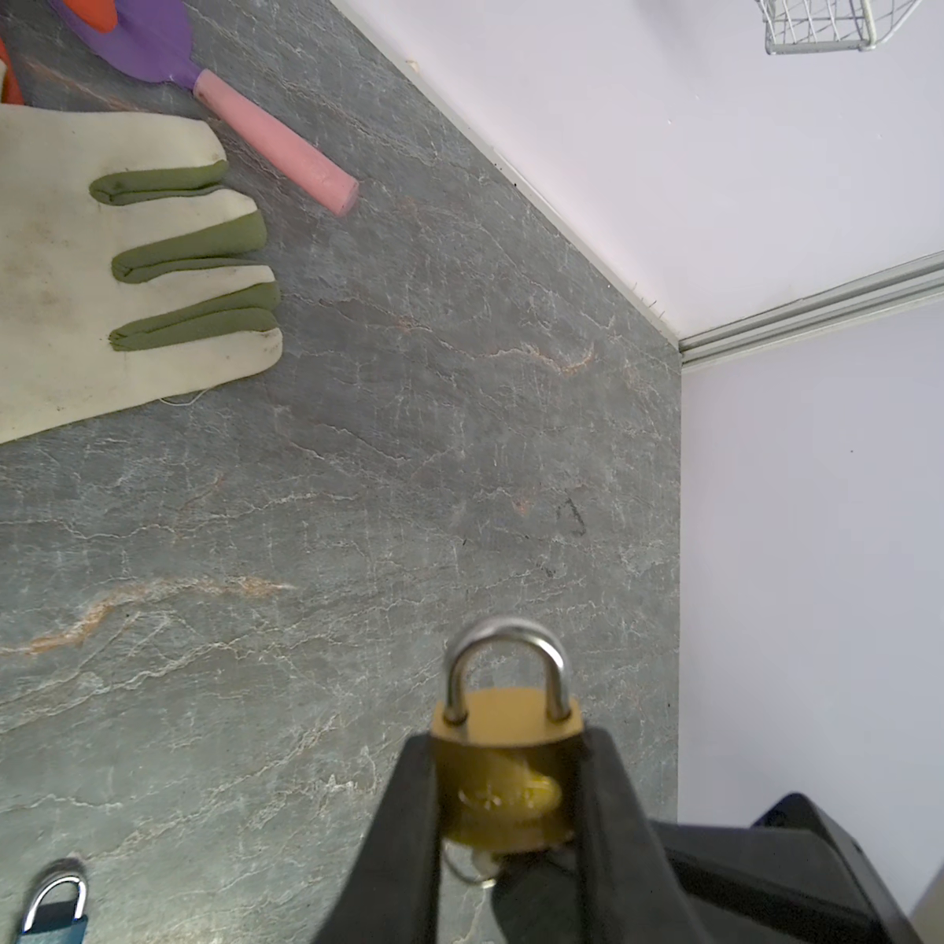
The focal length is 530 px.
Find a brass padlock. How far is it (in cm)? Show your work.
Position in the image: (504, 732)
Edge pixels: (431, 728), (579, 743)
Size in pixels = sqrt((579 - 431)**2 + (743 - 728)**2) = 149 px
Real size ~ 2.4 cm
Distance = focal length * real size / size in pixels = 530 * 2.4 / 149 = 8.5 cm
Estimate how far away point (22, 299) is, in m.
0.245
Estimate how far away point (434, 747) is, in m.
0.084
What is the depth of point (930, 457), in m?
0.586
